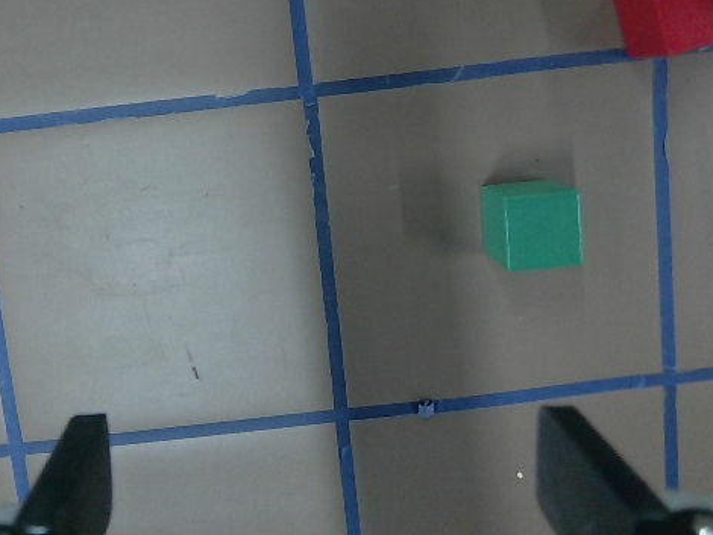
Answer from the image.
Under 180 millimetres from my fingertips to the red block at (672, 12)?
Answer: no
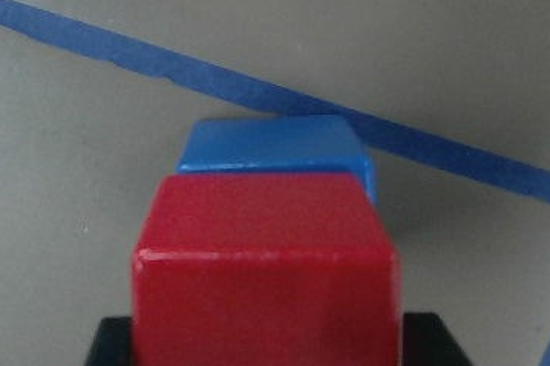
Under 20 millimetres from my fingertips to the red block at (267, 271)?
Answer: no
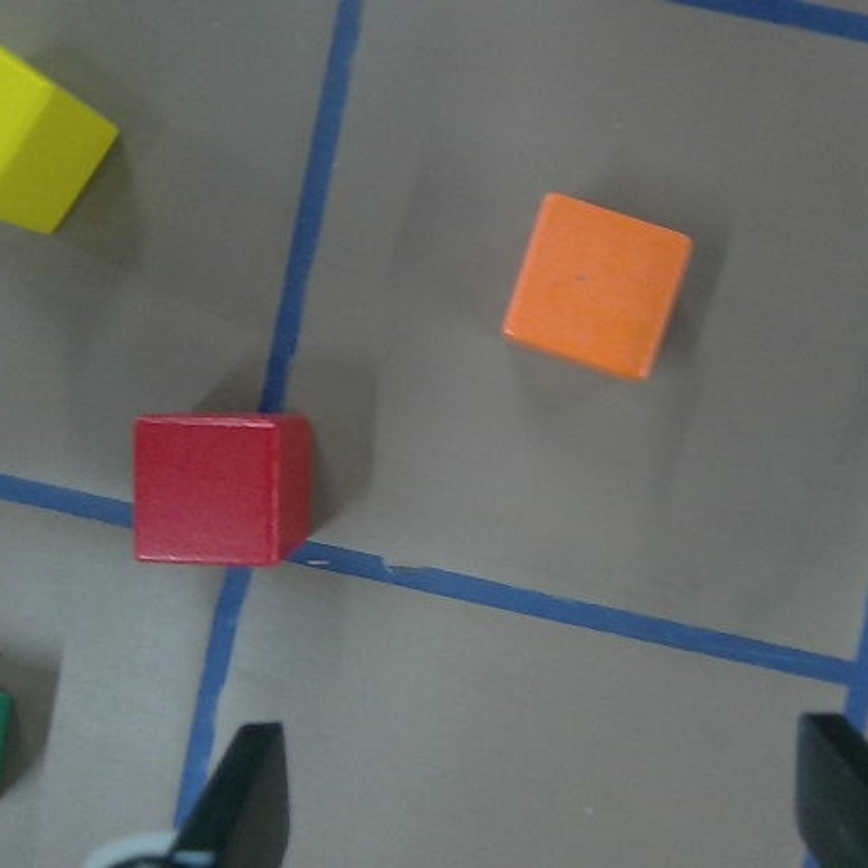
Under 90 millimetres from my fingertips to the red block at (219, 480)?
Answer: no
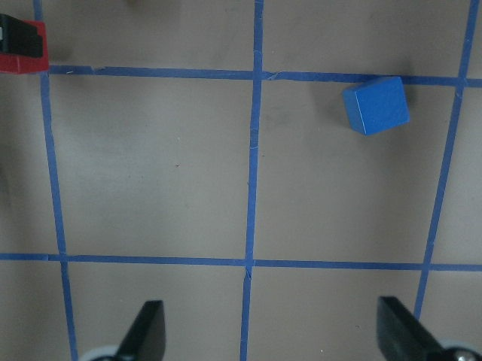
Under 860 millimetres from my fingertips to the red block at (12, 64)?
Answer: yes
